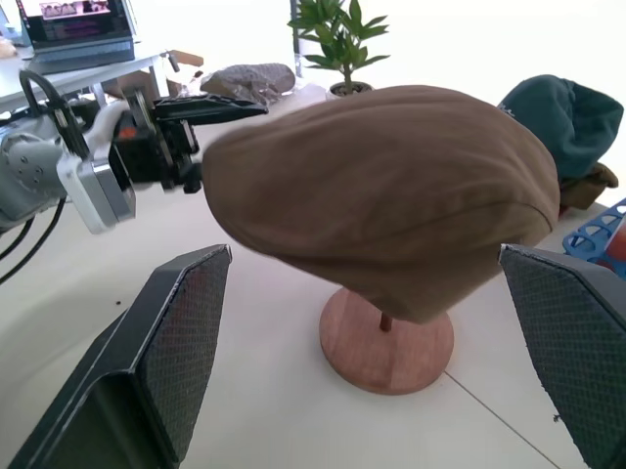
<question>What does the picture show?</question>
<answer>A brown cap sits on a round wooden stand on a white surface, with a robot arm's gripper beside it and a potted plant, a laptop and a dark teal hat in the background.</answer>
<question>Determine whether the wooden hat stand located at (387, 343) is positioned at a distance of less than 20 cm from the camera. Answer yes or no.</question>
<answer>no</answer>
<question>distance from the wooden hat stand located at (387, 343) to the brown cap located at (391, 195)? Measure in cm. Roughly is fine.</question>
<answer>23 cm</answer>
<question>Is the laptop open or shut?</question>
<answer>Open</answer>
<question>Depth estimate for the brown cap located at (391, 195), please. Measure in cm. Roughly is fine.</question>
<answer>21 cm</answer>
